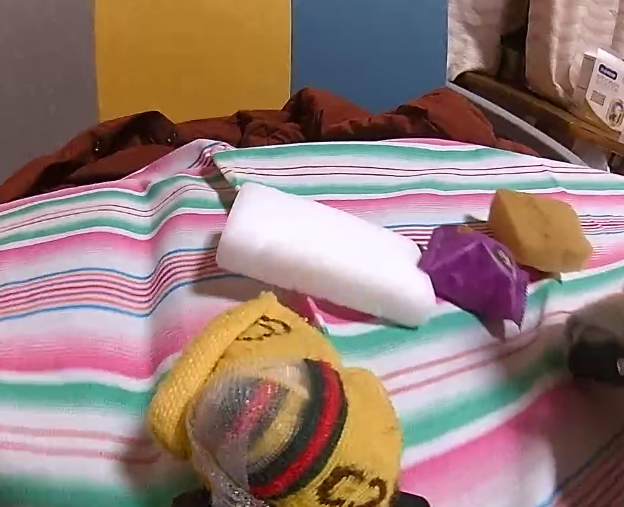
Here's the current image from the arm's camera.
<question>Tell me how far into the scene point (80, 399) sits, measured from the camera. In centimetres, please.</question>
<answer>Roughly 13.1 centimetres.</answer>
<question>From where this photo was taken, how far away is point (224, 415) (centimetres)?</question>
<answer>7.5 centimetres from the camera.</answer>
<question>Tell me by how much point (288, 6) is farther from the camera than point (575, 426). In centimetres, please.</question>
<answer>Around 57.3 centimetres deeper.</answer>
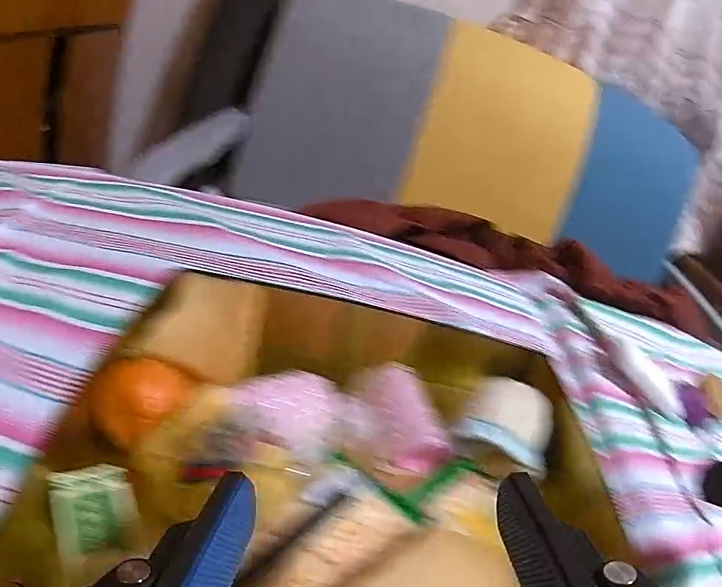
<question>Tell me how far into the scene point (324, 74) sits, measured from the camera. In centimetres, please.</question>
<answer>Roughly 94.5 centimetres.</answer>
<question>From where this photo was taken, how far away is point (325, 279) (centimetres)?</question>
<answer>41.8 centimetres from the camera.</answer>
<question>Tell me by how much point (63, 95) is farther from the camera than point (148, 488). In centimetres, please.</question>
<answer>Around 71.7 centimetres deeper.</answer>
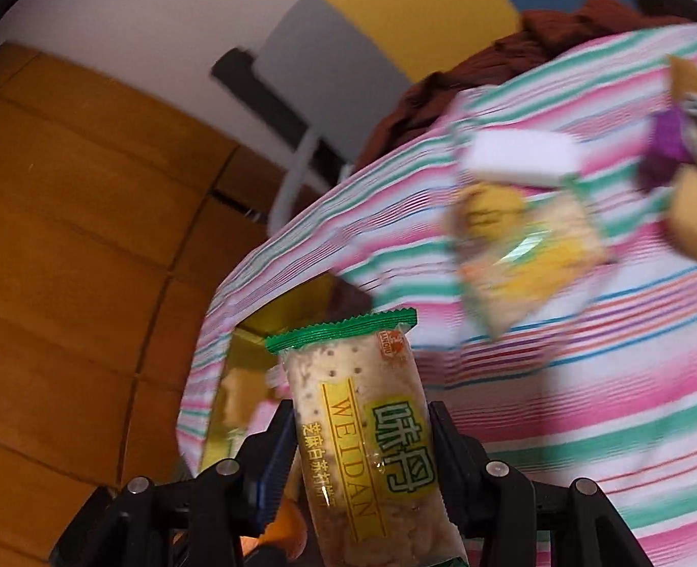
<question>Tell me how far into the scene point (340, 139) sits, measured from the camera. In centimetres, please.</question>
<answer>Roughly 99.4 centimetres.</answer>
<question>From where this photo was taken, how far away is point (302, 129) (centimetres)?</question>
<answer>108.1 centimetres from the camera.</answer>
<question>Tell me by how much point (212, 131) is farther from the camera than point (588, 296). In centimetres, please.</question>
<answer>Around 114.0 centimetres deeper.</answer>
